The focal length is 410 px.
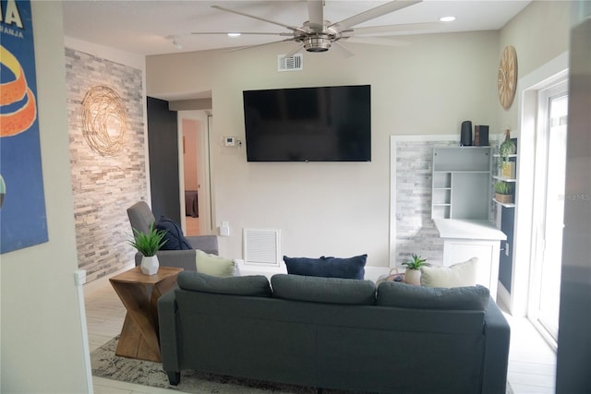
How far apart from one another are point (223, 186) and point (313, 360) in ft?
11.0

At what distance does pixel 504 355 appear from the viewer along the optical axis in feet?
7.59

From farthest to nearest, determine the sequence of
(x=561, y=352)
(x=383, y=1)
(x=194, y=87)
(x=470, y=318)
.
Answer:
(x=194, y=87) → (x=383, y=1) → (x=470, y=318) → (x=561, y=352)

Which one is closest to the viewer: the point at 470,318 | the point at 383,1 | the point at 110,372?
the point at 470,318

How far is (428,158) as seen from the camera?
486cm

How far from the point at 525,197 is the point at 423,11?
1.98 m

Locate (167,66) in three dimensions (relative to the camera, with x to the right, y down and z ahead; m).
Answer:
(-1.71, -1.74, 5.52)

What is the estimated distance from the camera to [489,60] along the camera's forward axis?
182 inches

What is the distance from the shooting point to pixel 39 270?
75.5 inches

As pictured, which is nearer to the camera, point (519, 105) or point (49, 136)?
point (49, 136)

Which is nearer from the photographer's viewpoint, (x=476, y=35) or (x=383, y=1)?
(x=383, y=1)

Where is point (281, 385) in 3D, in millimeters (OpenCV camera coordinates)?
(-98, 1296, 2850)

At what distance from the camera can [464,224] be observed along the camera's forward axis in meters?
4.48

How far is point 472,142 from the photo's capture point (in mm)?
4629

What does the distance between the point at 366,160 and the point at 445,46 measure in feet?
5.09

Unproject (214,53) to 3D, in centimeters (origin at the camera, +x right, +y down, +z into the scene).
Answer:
(-104, -184, 533)

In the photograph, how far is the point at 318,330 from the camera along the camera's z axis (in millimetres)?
2527

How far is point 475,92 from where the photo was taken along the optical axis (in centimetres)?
470

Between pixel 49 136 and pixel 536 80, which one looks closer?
pixel 49 136

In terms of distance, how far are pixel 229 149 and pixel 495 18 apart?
11.0ft

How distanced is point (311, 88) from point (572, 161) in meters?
3.65

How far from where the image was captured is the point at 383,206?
16.5 ft

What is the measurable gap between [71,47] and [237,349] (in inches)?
148
